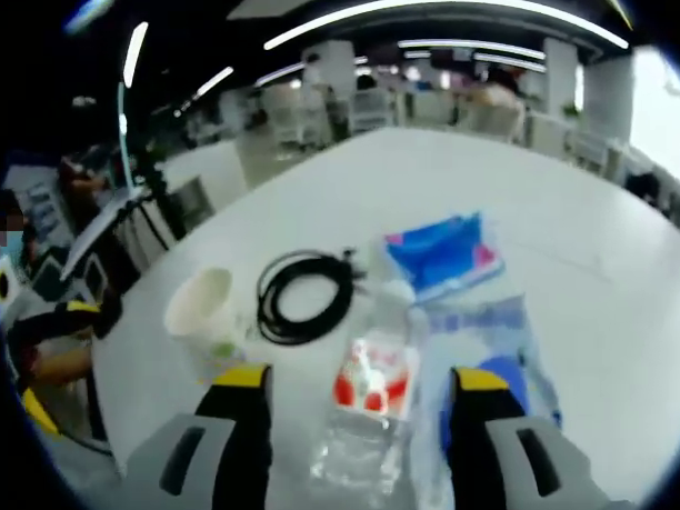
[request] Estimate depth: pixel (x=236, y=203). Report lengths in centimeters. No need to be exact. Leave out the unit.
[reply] 50
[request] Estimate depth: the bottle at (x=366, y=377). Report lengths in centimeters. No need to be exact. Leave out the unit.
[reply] 12
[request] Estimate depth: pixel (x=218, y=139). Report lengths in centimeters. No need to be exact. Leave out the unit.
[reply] 410
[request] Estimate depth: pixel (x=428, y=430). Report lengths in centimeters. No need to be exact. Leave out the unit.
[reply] 12
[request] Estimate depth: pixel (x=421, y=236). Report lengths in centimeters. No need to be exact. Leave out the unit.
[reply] 29
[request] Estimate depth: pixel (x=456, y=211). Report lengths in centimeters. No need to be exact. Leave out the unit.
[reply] 33
